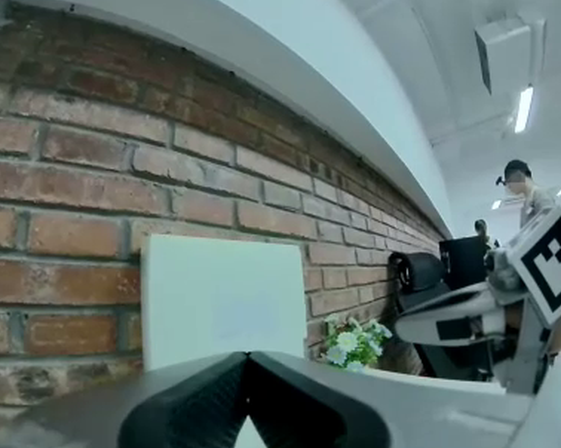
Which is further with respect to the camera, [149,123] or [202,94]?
[202,94]

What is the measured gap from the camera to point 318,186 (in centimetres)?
59.1

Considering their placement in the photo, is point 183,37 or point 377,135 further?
point 377,135

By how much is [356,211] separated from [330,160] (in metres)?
0.189

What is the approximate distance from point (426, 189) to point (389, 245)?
1.867ft

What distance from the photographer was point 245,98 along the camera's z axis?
1.502 ft

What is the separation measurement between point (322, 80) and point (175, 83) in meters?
0.292

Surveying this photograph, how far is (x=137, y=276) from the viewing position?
23.4 centimetres

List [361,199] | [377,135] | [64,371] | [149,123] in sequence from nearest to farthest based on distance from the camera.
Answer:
[64,371], [149,123], [377,135], [361,199]

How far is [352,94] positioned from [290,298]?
0.518 meters

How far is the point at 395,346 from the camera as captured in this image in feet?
2.656

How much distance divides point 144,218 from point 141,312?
12.1 cm

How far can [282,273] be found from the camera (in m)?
0.324

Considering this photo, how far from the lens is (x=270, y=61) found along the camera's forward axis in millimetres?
377

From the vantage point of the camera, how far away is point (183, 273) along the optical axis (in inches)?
8.57

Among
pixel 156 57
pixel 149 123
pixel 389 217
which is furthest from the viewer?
pixel 389 217

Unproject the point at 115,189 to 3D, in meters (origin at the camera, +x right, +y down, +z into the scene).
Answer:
(-0.207, -0.048, 0.235)

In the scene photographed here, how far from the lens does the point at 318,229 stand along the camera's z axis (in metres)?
0.548

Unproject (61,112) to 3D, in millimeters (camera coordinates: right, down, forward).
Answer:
(-277, -157, 194)

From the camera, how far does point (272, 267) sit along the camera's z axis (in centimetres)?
31.2

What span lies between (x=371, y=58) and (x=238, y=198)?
47.18 inches

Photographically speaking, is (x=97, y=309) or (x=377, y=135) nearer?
(x=97, y=309)

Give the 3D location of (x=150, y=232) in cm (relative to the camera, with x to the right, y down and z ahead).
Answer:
(-16.8, 0.9, 26.0)
